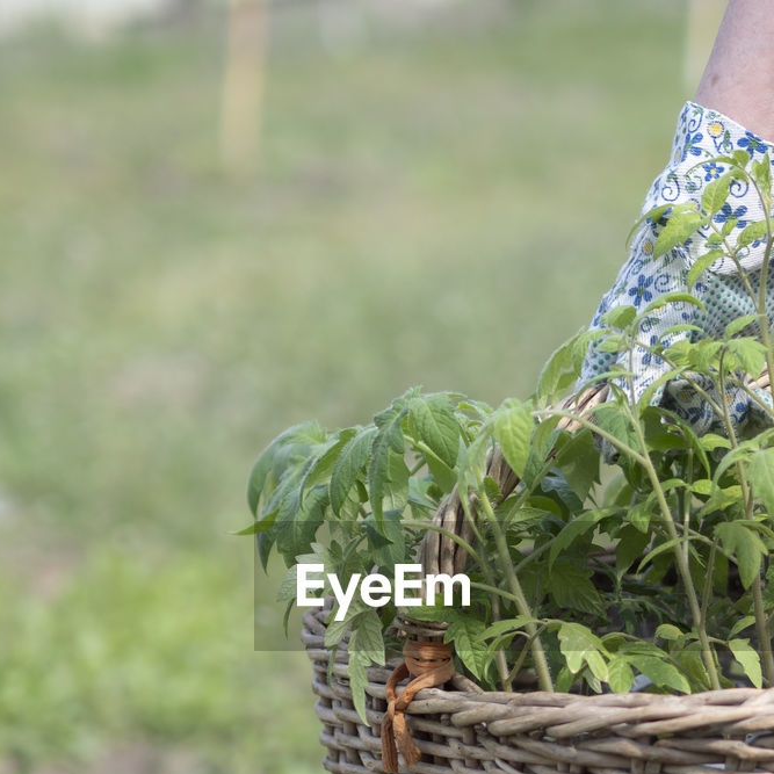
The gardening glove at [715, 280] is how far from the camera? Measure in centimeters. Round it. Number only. 120
